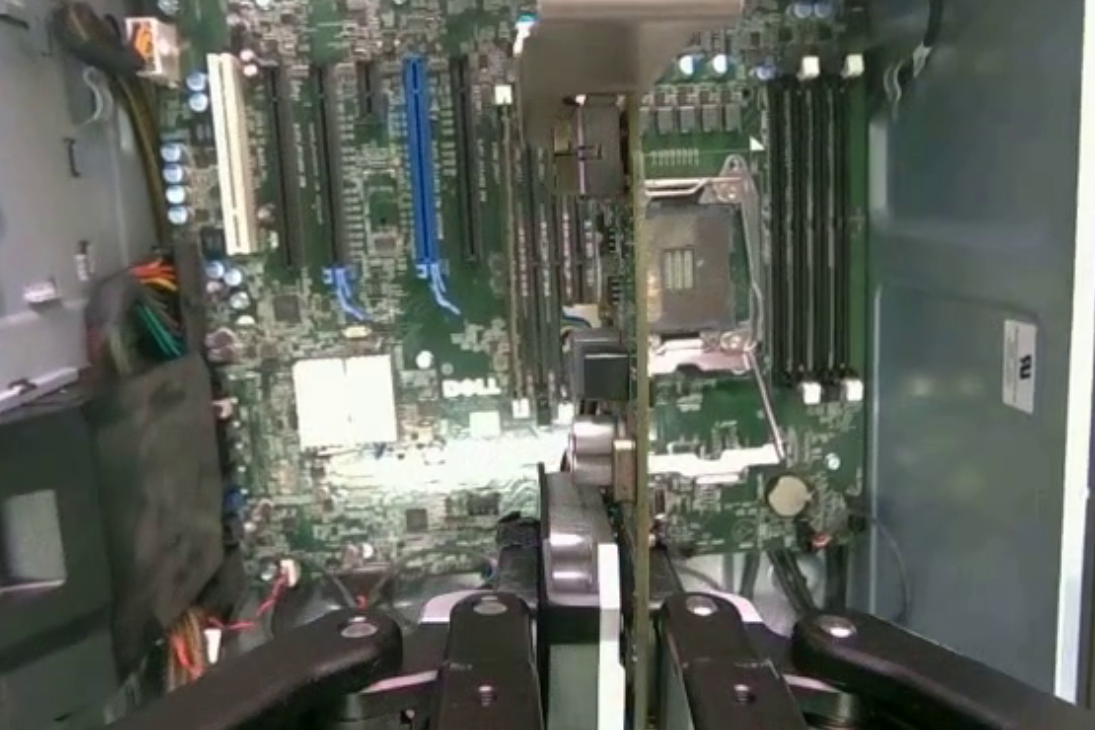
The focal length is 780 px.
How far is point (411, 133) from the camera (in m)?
0.339
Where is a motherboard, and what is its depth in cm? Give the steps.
Position in the image: (401, 273)
Edges: (206, 293), (865, 205)
Size in the image = sqrt((865 - 206)^2 + (293 - 205)^2) = 665 px
True size ≈ 30.6 cm
Distance = focal length * true size / size in the image = 780 * 30.6 / 665 = 35.9 cm
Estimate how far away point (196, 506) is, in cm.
31.6
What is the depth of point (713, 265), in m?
0.362
